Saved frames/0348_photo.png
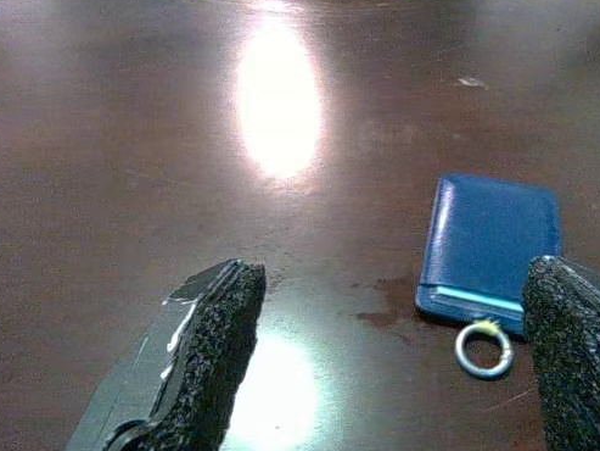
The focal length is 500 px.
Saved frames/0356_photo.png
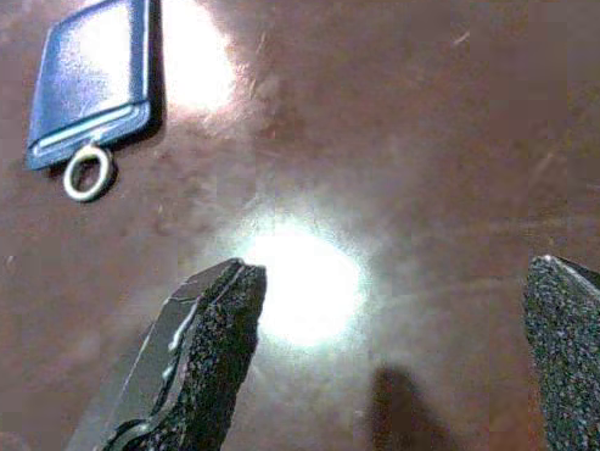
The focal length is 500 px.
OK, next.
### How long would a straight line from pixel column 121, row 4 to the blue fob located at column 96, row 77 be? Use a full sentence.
A string stretched from pixel column 121, row 4 to the blue fob located at column 96, row 77 would measure 1.9 in.

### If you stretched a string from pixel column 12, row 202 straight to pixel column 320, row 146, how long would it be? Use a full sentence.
The straight-line distance between pixel column 12, row 202 and pixel column 320, row 146 is 6.2 in.

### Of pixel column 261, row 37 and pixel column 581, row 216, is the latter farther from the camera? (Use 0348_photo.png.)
Nope.

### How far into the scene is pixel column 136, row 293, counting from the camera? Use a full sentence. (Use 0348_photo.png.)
The distance between the lens and pixel column 136, row 293 is 9.9 in.

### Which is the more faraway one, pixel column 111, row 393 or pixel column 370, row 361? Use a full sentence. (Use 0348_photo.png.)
Between pixel column 370, row 361 and pixel column 111, row 393, the one that lies farther from the camera is pixel column 370, row 361.

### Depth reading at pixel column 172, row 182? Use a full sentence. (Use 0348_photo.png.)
The picture puts pixel column 172, row 182 at a depth of 12.3 in.

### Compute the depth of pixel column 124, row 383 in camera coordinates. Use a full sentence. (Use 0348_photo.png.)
Looking through the camera, pixel column 124, row 383 is about 2.9 in away.

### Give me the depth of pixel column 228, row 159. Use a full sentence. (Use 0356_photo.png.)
The distance between the lens and pixel column 228, row 159 is 8.2 in.

